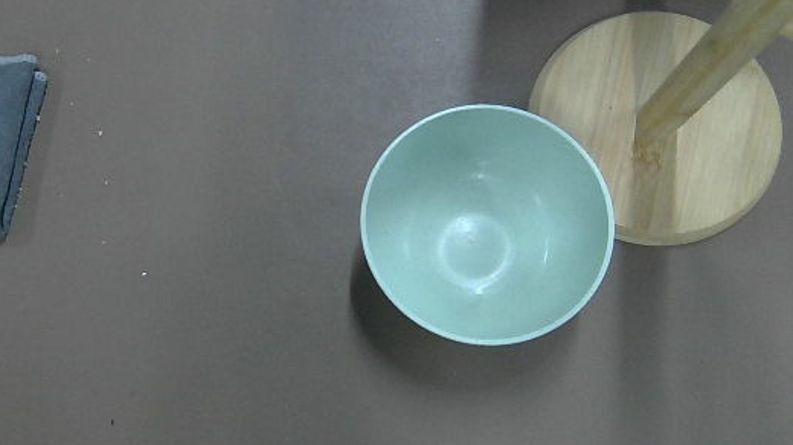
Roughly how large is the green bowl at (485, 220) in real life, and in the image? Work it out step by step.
Real span: about 13.4 cm
Opposite edges: (362, 225), (613, 225)
Span in pixels = 613 - 362 = 251 px
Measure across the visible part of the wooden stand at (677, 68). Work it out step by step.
Real span: about 12.7 cm
Opposite edges: (570, 40), (773, 94)
Span in pixels = sqrt((773 - 570)^2 + (94 - 40)^2) = 210 px
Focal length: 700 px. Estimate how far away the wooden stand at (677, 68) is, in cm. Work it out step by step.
Distance = focal length * real span / span in pixels = 700 * 12.7 / 210 = 42.3 cm
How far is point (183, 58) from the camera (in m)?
0.479
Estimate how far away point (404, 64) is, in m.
0.466
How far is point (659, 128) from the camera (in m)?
0.412
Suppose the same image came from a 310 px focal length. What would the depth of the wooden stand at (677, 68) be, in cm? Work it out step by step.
Distance = focal length * real span / span in pixels = 310 * 12.7 / 210 = 18.7 cm
